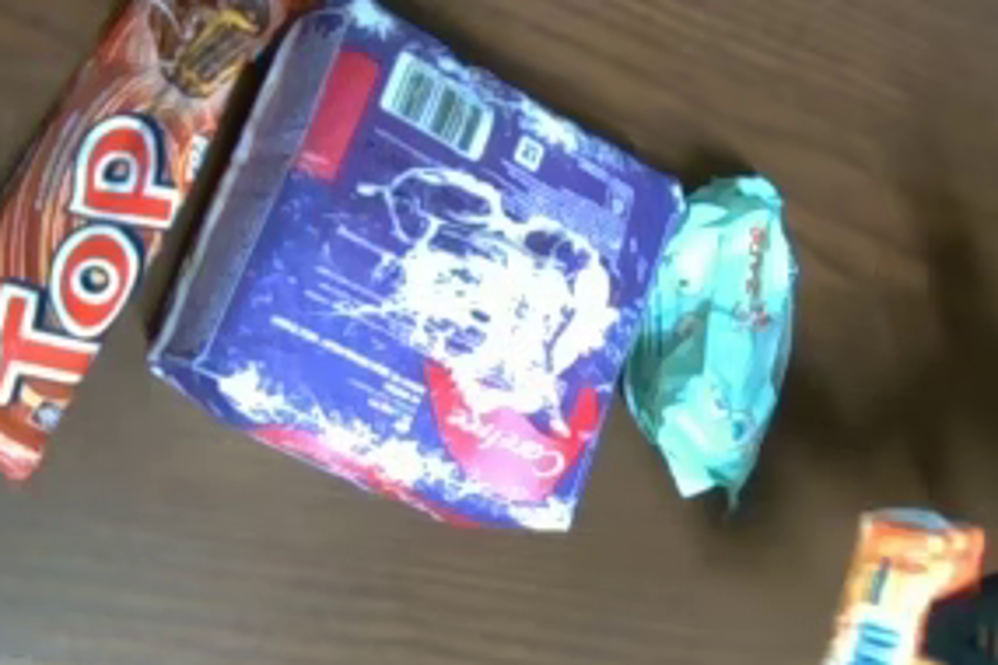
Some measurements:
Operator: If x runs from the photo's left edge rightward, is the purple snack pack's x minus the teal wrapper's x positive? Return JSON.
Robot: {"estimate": "no"}
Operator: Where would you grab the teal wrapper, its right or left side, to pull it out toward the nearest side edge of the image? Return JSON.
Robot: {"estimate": "right"}
